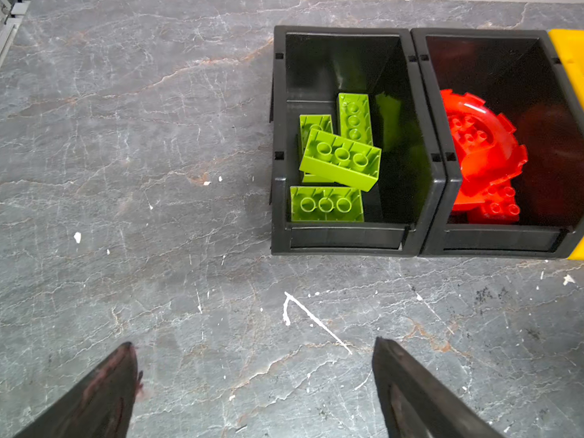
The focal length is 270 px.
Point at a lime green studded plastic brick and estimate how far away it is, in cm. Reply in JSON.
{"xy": [339, 159], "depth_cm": 22.6}
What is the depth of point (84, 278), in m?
0.24
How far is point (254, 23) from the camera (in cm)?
34.9
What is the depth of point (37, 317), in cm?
23.0
